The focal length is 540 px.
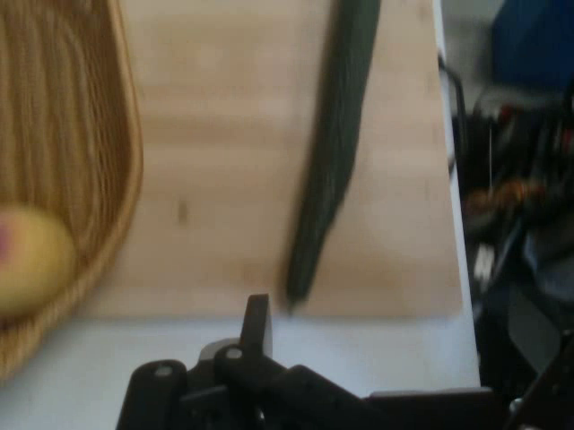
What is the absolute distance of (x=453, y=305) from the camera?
0.45 meters

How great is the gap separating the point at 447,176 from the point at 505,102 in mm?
819

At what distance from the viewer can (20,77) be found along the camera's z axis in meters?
0.47

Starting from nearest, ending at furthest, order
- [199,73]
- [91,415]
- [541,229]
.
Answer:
[91,415]
[199,73]
[541,229]

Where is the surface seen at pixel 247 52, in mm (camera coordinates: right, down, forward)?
(-37, -147, 492)

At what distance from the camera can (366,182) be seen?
46.7 cm

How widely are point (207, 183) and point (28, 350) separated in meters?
0.18

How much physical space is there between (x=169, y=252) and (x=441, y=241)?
22.6cm

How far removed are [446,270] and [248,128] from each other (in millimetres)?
206

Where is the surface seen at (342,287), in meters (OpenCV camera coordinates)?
(0.044, 0.059, 0.440)

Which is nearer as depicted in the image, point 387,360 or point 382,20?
point 387,360

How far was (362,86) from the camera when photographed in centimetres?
47.7

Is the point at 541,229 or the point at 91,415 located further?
the point at 541,229

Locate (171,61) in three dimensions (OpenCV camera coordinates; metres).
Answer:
(-0.103, -0.137, 0.485)

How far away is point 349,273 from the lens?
0.44 meters

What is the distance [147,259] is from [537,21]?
900 millimetres

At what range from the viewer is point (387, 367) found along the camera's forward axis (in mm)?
427

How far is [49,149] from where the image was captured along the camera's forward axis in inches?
17.85

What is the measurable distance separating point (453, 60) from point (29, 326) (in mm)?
1084

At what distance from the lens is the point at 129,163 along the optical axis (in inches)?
17.36

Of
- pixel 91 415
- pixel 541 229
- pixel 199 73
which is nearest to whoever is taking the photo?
pixel 91 415

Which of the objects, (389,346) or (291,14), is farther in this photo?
(291,14)

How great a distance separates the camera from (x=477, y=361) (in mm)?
434
